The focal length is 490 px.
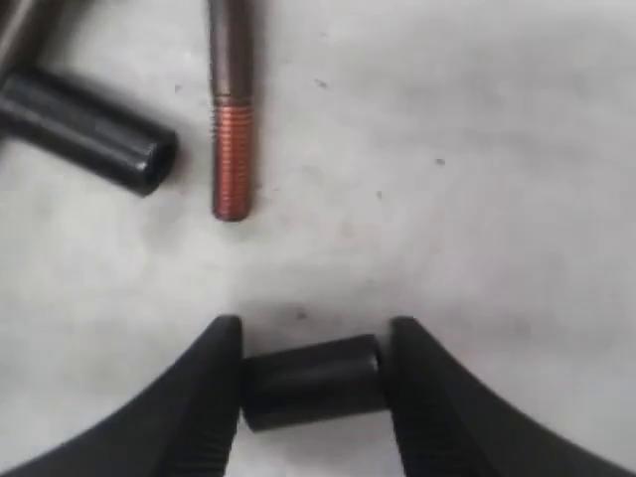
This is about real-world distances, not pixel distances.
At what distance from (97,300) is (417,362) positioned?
82mm

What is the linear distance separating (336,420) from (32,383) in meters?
0.081

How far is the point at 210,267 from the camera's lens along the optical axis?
0.122 metres

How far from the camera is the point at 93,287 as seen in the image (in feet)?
0.409

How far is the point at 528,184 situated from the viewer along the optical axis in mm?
114

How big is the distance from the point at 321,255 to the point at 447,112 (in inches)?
1.76

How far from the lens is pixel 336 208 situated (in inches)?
4.63

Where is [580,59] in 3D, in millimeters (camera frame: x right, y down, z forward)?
(57, -35, 108)

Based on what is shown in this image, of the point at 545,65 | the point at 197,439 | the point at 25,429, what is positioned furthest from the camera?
the point at 25,429

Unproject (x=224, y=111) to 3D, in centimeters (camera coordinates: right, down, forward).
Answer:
(-2.1, -2.3, 10.9)

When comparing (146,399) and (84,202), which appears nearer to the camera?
(146,399)

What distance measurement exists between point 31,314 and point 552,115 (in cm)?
13.6

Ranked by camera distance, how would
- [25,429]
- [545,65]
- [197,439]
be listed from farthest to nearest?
[25,429], [545,65], [197,439]

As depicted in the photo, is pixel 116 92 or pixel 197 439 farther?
pixel 116 92

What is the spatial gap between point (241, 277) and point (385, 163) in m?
0.045

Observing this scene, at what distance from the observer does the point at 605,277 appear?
11.7cm

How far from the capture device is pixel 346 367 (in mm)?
110

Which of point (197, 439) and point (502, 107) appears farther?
point (502, 107)

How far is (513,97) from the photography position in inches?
4.35

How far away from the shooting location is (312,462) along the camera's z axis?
0.131 m

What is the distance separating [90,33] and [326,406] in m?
0.100

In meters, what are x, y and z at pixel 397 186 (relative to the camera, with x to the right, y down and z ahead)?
(0.018, -0.007, 0.116)

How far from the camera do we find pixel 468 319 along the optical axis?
0.121m
